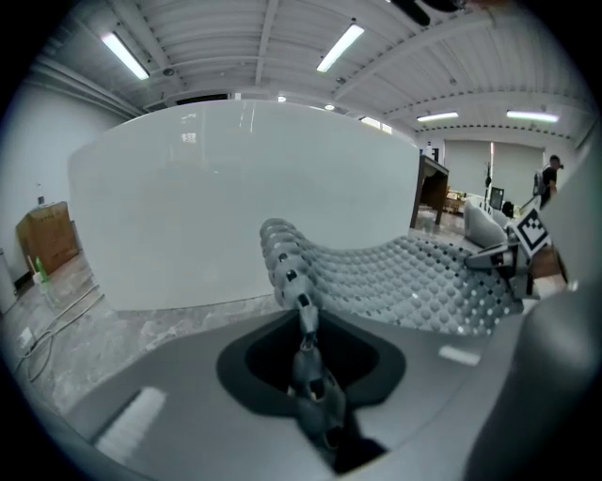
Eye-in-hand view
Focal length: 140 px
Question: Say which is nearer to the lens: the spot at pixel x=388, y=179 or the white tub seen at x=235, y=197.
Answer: the white tub seen at x=235, y=197

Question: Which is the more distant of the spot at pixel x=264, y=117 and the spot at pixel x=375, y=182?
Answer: The spot at pixel x=375, y=182 sits farther back.

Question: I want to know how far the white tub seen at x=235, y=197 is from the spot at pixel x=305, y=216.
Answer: Roughly 19.2 cm.

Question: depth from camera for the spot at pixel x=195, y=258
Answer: Somewhere near 32.7 cm.

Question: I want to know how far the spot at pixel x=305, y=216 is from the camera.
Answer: Somewhere near 40.2 cm.

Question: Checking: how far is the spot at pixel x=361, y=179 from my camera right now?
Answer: Roughly 42.7 cm from the viewpoint.

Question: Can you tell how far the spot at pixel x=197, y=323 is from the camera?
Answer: The spot at pixel x=197, y=323 sits about 30.8 cm away.

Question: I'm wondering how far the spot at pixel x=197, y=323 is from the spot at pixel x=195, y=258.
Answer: The distance is about 18.7 cm.

